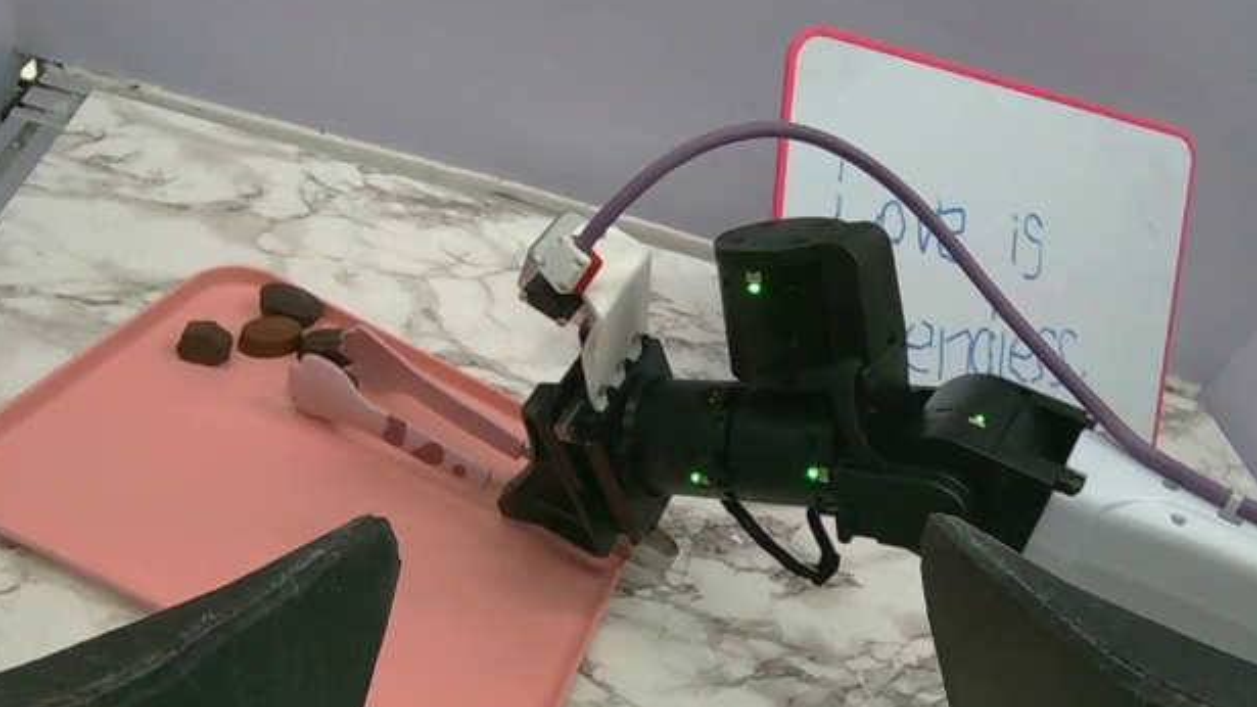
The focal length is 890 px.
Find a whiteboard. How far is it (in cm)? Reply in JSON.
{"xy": [1055, 178], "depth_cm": 67.6}
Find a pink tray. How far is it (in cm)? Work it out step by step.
Location: (152, 468)
Edges: (61, 367), (594, 630)
Size in the image = √((594 - 61)² + (630 - 367)²) = 594 px
True size ≈ 31.1 cm
Depth = focal length · true size / size in the image = 890 · 31.1 / 594 = 46.6 cm
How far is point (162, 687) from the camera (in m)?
0.083
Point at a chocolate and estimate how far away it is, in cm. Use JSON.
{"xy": [205, 342], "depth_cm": 49.2}
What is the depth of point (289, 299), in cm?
53.6
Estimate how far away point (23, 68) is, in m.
0.633
